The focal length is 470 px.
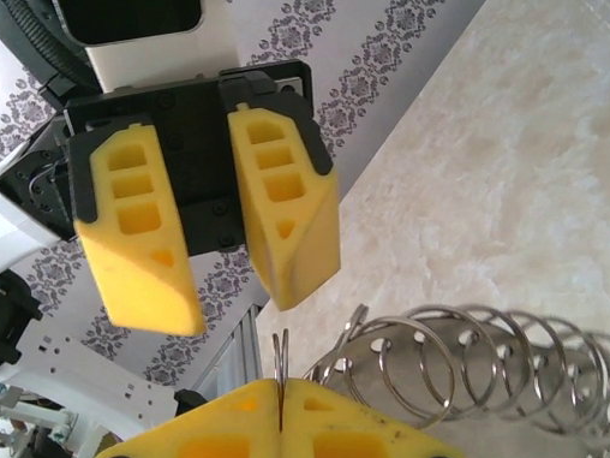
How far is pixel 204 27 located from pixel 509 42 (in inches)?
21.10

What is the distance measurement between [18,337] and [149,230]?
1.298 feet

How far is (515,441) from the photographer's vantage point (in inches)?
12.76

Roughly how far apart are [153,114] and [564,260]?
33.8 centimetres

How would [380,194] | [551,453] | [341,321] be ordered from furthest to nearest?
[380,194] → [341,321] → [551,453]

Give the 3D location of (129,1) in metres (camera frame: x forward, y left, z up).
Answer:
(0.139, 0.053, 0.069)

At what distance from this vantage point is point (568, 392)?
313 millimetres

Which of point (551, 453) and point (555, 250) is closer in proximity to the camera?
point (551, 453)

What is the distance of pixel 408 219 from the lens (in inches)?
23.05

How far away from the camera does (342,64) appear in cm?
73.9

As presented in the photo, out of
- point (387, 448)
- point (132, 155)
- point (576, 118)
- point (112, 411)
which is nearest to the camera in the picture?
point (387, 448)

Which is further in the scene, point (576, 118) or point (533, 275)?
point (576, 118)

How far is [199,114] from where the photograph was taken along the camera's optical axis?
0.537 feet

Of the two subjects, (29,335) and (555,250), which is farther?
(29,335)

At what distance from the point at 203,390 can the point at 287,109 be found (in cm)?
82.8

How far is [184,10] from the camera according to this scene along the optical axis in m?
0.15

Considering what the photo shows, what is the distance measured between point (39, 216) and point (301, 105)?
205mm

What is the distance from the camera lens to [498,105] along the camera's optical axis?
0.54 meters

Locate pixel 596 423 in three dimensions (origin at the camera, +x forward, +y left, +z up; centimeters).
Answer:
(29.5, -17.7, -11.8)

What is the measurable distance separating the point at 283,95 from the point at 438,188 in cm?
44.0

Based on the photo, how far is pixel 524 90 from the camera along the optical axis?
51.7 centimetres

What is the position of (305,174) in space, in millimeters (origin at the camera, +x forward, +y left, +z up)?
(132, 0, 15)

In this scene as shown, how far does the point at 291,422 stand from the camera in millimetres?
73
